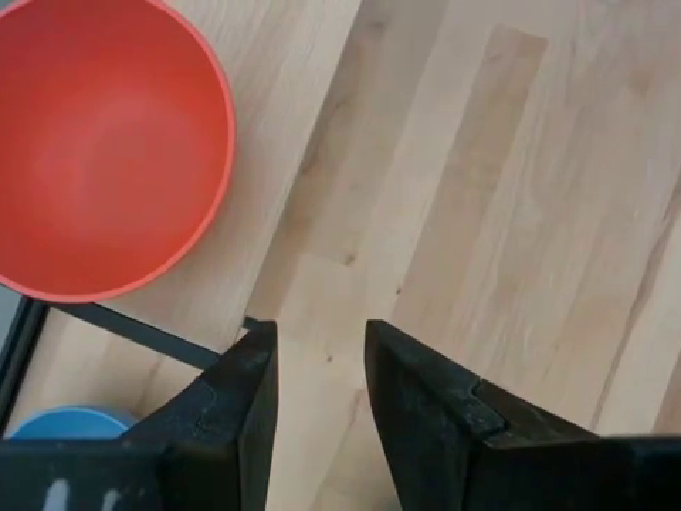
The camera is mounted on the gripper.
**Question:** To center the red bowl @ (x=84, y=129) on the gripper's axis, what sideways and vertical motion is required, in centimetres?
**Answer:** 12.7 cm left, 3.6 cm up.

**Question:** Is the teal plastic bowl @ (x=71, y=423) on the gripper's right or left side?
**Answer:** Left.

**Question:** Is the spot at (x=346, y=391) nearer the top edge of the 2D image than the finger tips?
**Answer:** No.

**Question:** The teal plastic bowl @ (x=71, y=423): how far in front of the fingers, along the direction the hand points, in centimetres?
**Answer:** 19.6 cm.

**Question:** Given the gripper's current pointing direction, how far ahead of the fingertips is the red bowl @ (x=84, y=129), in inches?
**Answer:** 7.0 in.

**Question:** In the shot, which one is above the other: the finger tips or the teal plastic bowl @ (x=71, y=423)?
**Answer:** The finger tips.

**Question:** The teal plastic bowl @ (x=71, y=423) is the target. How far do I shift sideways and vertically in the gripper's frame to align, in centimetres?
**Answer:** 17.8 cm left, 18.8 cm down.

